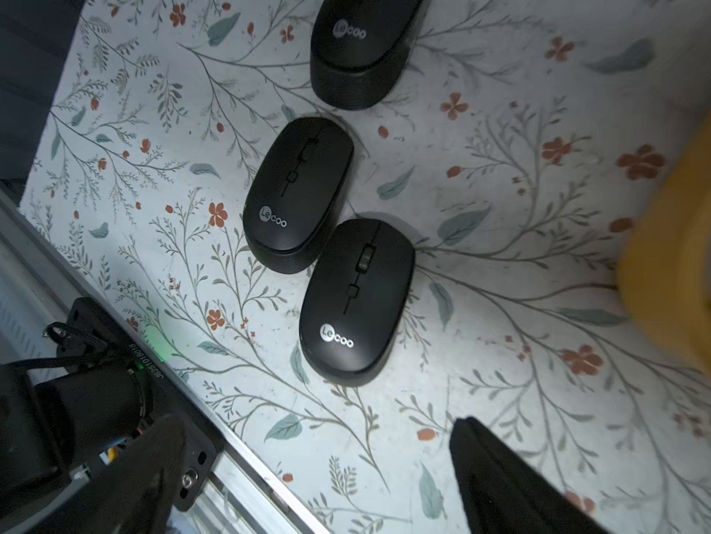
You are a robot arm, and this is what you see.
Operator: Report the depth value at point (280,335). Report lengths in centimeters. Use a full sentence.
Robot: Along the camera's viewing axis, point (280,335) is 21.5 centimeters out.
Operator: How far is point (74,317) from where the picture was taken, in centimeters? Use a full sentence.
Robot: Point (74,317) is at a depth of 25.7 centimeters.
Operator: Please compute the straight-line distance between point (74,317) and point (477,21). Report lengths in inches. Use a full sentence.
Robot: The distance separating point (74,317) and point (477,21) is roughly 15.4 inches.
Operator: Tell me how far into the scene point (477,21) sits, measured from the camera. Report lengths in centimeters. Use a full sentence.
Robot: The camera is separated from point (477,21) by 18.0 centimeters.
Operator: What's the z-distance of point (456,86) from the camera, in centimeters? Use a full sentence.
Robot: Measured from the camera, point (456,86) is 18.4 centimeters away.
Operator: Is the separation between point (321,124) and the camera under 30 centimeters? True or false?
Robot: true
